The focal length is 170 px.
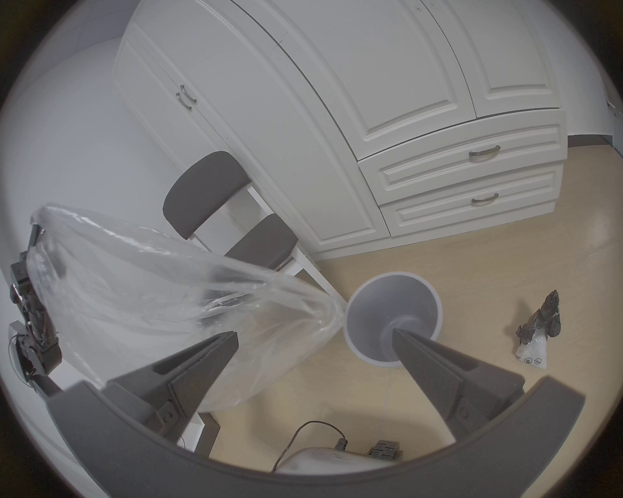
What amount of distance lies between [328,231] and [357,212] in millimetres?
182

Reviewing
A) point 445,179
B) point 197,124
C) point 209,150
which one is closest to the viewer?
point 445,179

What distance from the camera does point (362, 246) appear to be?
811 millimetres

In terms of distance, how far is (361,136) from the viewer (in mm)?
440

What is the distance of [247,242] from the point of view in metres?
0.600

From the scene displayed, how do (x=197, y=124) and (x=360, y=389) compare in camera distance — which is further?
(x=197, y=124)

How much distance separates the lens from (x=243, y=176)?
61.3 cm

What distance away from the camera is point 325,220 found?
0.749 meters

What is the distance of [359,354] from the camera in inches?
12.50

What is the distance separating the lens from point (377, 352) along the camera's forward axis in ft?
1.465

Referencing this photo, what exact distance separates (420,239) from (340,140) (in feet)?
1.725

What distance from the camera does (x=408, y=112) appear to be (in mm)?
341

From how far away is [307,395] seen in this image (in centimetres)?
50.6

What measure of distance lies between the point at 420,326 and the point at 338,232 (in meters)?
0.512

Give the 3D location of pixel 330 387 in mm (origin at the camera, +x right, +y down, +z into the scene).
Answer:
(66, 483, 488)

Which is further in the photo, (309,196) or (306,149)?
(309,196)

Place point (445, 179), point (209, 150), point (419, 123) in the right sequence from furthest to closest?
point (209, 150), point (445, 179), point (419, 123)

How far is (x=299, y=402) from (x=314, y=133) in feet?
3.107

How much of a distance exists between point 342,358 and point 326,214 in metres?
0.577

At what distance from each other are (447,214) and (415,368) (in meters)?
0.683

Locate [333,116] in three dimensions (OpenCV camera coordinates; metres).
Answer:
(0.063, -0.395, 0.417)

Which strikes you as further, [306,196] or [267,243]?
[306,196]

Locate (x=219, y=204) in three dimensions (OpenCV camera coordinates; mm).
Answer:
(-377, -186, 624)
